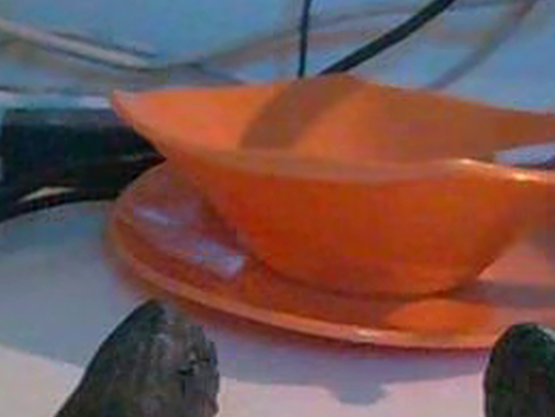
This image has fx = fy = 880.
Ranking the spot at (121, 84) and the spot at (347, 278) by distance from the camera, which comes out farther?
the spot at (121, 84)
Ranking the spot at (235, 80) and the spot at (198, 263) by distance from the camera, which comes out farther?
the spot at (235, 80)
Ranking the spot at (91, 173) and the spot at (371, 76) by distance from the camera, which comes out farther?
the spot at (371, 76)
How far away from the viewer does the spot at (166, 61) sit in cm? Round it.
48 cm
